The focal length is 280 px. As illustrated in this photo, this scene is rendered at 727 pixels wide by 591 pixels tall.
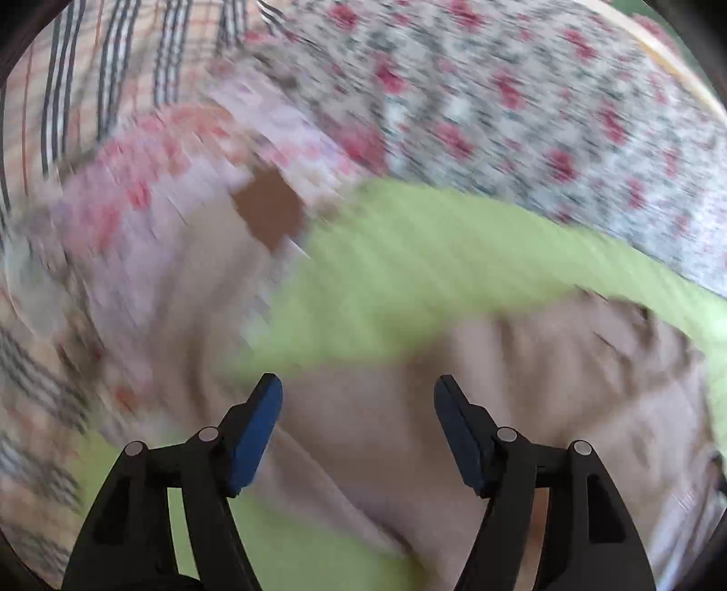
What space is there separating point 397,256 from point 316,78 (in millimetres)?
245

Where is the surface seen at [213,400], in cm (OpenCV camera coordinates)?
(-13.5, 8.7, 22.6)

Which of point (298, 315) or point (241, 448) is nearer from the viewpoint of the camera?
point (241, 448)

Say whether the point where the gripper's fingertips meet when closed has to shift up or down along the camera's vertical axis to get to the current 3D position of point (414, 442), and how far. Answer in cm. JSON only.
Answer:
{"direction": "down", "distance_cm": 7.7}

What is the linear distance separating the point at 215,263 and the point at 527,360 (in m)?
0.32

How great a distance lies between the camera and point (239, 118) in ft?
0.81

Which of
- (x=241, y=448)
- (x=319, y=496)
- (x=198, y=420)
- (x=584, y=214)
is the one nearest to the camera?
(x=241, y=448)

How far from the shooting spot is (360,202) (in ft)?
1.16

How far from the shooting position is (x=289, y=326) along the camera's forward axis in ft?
0.90

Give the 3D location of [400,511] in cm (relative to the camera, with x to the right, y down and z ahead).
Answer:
(3.1, 15.7, 17.2)

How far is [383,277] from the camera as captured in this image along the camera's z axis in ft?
0.98

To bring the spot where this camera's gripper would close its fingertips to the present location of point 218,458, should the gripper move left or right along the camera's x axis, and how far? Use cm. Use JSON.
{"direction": "left", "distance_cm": 3.8}

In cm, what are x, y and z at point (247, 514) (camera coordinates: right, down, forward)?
(-8.8, 16.5, 16.5)

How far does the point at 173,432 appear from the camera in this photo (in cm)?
19.7

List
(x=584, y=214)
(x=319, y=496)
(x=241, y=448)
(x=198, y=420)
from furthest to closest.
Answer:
(x=584, y=214) > (x=198, y=420) > (x=319, y=496) > (x=241, y=448)

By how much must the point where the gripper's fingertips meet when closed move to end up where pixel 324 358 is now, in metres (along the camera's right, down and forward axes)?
(-0.032, 0.013, 0.125)

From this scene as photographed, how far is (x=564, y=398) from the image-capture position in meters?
0.22

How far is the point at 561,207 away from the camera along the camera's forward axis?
270 mm

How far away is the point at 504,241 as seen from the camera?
0.31 meters

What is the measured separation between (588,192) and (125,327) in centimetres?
50.7

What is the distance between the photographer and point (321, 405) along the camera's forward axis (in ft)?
0.76

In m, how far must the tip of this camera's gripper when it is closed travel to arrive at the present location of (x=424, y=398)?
0.12

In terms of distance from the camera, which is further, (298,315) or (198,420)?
(298,315)

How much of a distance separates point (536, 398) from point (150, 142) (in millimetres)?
468

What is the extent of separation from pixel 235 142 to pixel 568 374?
43.2 centimetres

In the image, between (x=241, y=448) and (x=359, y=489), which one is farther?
(x=359, y=489)

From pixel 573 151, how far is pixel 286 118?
35.3 centimetres
